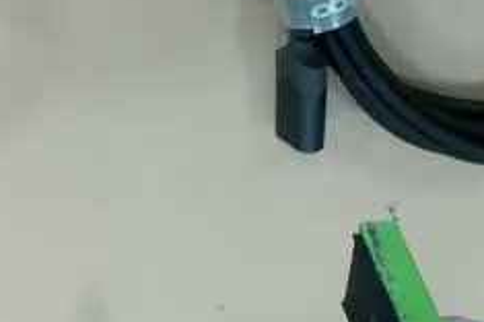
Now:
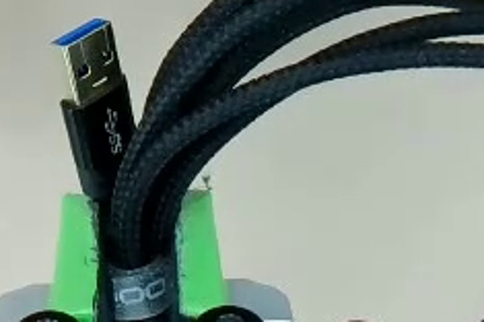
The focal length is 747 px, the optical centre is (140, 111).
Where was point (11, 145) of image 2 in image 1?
[5, 105]
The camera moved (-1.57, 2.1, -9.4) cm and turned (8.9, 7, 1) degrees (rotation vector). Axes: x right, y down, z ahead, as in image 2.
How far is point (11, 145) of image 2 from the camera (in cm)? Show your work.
Match in image 1: (5, 105)
Lens distortion: small
Corrected for the turn = (5, 105) rotated by (-8.9, -7, -1) degrees = (-93, 227)
Disparity in x = -93 − 11 = -104 px
Pixels from centre = -93 − 140 = -233 px
Depth = (focal length × move right − pixels from centre × move ahead) / disparity = (747 × (-1.57) − (-233) × (-9.4)) / (-104) = (-1172.79 − 2190.2) / (-104) = -3362.99 / (-104) = 32.3 cm
